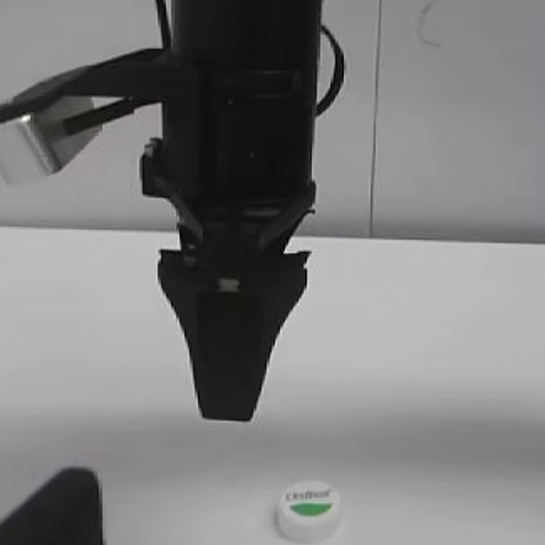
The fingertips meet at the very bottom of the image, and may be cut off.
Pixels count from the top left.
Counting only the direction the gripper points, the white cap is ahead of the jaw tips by 24.0 cm.
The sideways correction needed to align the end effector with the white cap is 0.9 cm left.
